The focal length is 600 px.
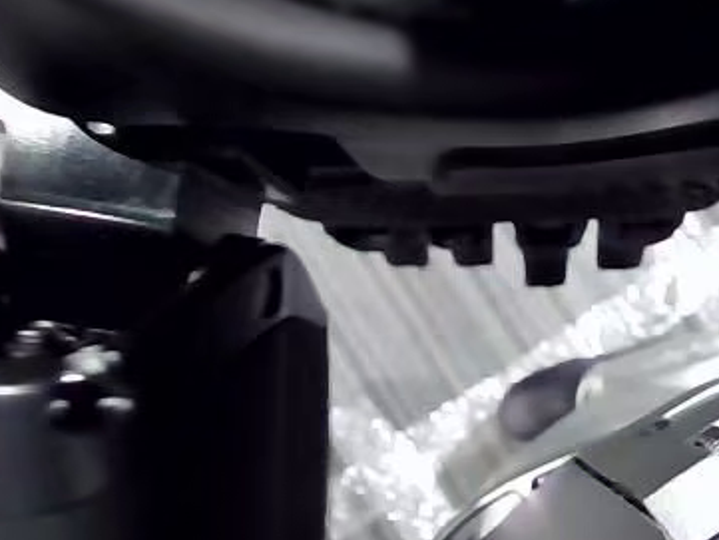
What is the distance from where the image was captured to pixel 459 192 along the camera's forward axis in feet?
0.219

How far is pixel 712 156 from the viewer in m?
0.054

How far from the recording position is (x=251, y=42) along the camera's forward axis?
0.164 feet

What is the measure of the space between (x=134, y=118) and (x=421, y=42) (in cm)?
2.6

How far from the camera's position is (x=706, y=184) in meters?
0.062

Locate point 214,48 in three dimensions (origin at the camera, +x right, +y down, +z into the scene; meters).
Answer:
(-0.011, -0.017, 0.050)

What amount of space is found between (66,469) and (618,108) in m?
0.050

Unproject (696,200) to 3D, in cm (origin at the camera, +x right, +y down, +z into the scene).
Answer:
(3.9, -0.8, 6.6)

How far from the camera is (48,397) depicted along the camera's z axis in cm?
4.3

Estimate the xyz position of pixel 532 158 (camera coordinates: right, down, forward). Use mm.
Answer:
(17, -11, 57)

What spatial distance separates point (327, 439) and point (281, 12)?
0.163ft

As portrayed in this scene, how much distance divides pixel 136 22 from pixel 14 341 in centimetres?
2.5

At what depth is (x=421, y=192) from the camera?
0.068 metres

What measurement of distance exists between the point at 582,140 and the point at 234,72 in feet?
0.099

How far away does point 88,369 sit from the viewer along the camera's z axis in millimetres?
44

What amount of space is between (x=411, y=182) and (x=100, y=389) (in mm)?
37

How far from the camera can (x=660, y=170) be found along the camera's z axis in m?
0.058

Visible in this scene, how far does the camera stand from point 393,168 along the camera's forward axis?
0.207 feet
